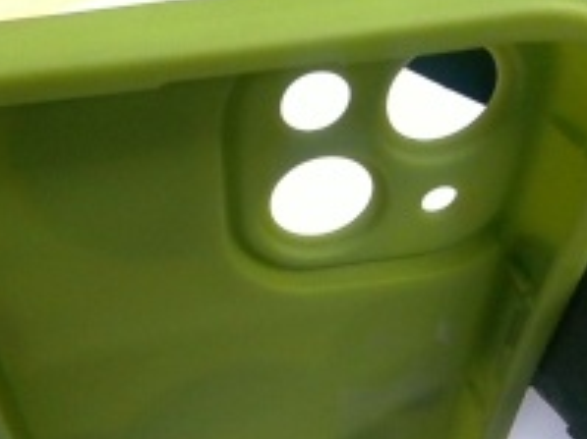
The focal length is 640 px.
Depth estimate for the point at (107, 384), please.
(A) 0.047 metres
(B) 0.083 metres
(C) 0.027 metres
(D) 0.147 metres
=> B
Estimate depth: the green case at (202, 310).
(A) 0.143 metres
(B) 0.044 metres
(C) 0.024 metres
(D) 0.079 metres
=> D
If you measured straight from the point at (243, 431) to the green case at (202, 310) with a ruler, what would you get?
(A) 0.026 metres
(B) 0.043 metres
=> A
When you look at this picture and think about how far things are from the camera, which would you say is nearer, the point at (228, 119) or the point at (243, 431)?
(A) the point at (243, 431)
(B) the point at (228, 119)
=> B
So how far away from us is the point at (116, 434) in this picture?
(A) 0.045 metres
(B) 0.090 metres
(C) 0.178 metres
(D) 0.351 metres
=> B
Estimate the camera's range to the point at (249, 116).
(A) 0.066 metres
(B) 0.131 metres
=> A
depth of the point at (547, 160)
(A) 0.119 metres
(B) 0.047 metres
(C) 0.075 metres
=> C
